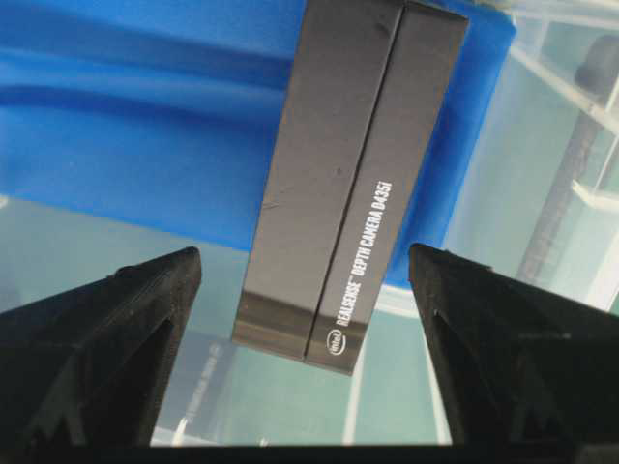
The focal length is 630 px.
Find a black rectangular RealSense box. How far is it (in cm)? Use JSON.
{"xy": [374, 60], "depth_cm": 20.6}
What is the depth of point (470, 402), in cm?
12.1
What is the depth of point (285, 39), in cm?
28.5
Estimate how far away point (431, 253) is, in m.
0.140
